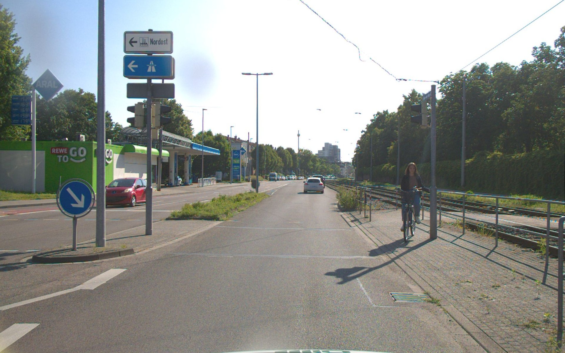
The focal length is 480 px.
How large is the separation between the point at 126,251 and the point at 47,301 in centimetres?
343

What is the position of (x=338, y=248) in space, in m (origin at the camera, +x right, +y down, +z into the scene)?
(1.10, 1.52, 10.12)

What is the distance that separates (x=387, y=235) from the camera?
12125 mm

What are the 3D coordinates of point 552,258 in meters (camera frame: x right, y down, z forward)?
(4.63, 1.41, 8.29)

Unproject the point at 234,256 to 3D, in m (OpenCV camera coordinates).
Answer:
(-0.98, 1.49, 8.92)

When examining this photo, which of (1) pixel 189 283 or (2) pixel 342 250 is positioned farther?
(2) pixel 342 250

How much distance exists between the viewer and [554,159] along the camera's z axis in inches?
1167

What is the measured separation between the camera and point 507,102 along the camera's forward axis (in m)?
51.9

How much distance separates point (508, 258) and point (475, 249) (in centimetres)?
96

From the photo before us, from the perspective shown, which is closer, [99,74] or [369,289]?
[369,289]

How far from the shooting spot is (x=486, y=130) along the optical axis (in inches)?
2133

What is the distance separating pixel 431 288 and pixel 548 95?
40.6 meters

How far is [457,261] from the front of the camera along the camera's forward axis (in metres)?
8.25

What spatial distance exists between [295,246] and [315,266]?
2.29 meters

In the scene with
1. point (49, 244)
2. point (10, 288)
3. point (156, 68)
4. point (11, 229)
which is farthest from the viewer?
point (11, 229)

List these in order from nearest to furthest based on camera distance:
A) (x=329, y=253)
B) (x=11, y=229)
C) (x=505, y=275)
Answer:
(x=505, y=275) → (x=329, y=253) → (x=11, y=229)

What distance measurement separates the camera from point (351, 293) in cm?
628

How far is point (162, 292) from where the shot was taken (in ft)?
19.9

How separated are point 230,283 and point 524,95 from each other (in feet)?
145

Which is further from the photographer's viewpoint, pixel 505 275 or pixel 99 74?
pixel 99 74

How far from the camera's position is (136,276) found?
715 cm

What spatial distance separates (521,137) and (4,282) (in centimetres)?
4498

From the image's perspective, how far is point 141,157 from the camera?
45.3m
